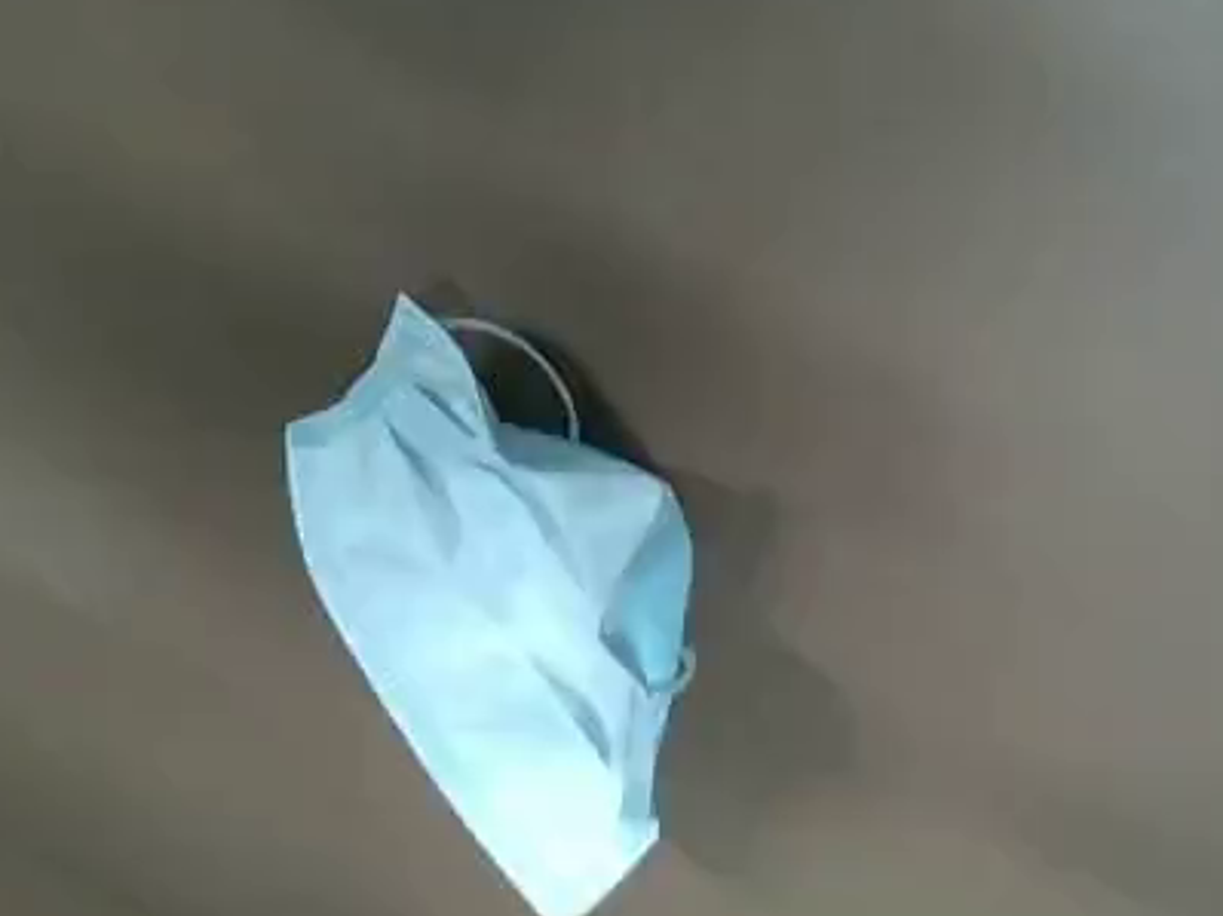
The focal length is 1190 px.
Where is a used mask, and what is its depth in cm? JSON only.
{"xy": [504, 565], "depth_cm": 30.9}
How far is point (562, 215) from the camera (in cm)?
28.8
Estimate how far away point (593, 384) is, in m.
0.309
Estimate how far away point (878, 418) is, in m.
0.290
